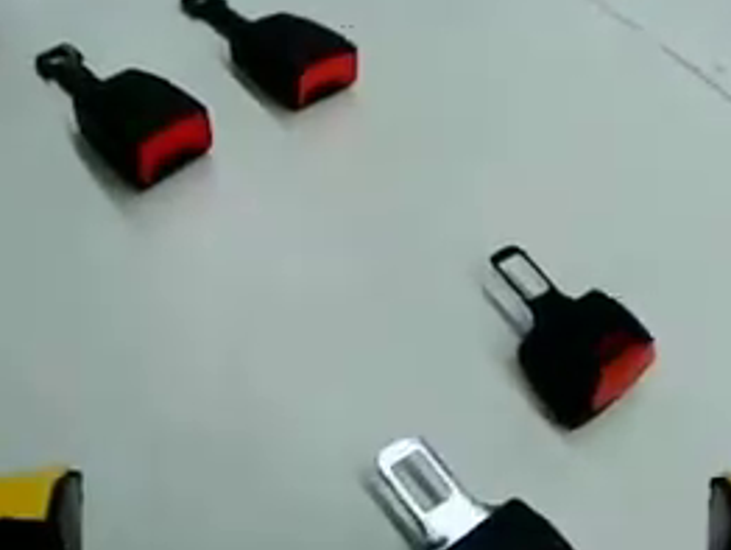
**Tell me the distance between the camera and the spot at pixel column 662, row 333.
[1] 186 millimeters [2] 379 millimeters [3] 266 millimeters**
3

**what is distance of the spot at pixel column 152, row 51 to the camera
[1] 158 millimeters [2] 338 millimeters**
2

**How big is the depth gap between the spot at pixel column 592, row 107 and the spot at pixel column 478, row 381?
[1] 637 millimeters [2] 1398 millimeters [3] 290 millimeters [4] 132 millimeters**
4

